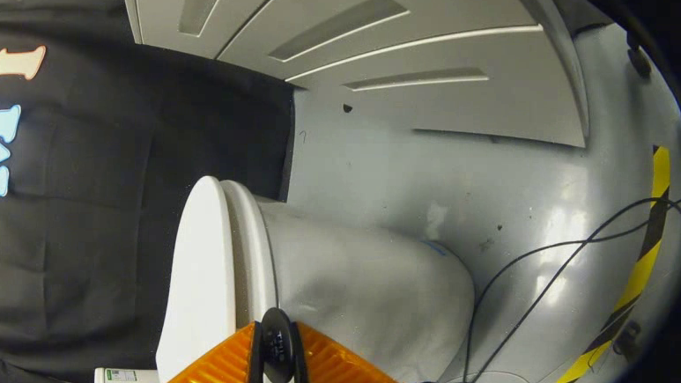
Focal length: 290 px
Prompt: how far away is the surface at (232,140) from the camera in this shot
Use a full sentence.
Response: Looking through the camera, the surface at (232,140) is about 1.067 metres away.

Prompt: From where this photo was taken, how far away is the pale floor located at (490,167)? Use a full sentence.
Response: From where the picture was taken, the pale floor located at (490,167) is about 0.515 metres away.

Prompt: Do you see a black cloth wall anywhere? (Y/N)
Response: Y

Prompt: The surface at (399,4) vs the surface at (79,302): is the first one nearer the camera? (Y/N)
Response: Y

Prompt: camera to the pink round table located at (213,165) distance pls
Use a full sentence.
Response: No pink round table in view, so I can't say.

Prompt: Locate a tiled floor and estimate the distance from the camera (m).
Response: No tiled floor in view, so I can't say.

